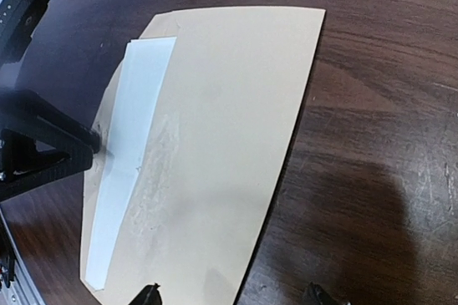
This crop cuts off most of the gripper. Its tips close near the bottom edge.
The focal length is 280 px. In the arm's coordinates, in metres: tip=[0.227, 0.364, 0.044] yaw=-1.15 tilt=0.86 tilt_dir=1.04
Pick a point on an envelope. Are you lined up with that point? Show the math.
Envelope: at (221, 123)
Where the gripper would land if it went straight down: (272, 283)
Error right in the image ≈ -0.024 m
Error up in the image ≈ 0.081 m
Image right, in the arm's axes = (cos(yaw), sin(yaw)) = (cos(-1.15), sin(-1.15)) = (0.408, -0.913)
Image up, in the arm's axes = (-sin(yaw), cos(yaw)) = (0.913, 0.408)
Move = error right × image right + error up × image up = -0.024 × (0.408, -0.913) + 0.081 × (0.913, 0.408) = (0.064, 0.055) m
New position = tip + move = (0.227, 0.364) + (0.064, 0.055) = (0.291, 0.419) m
Distance to move = √(0.064² + 0.055²) = 0.084 m
Lined up (within 0.02 m)? 0.084 ≥ 0.02, so no
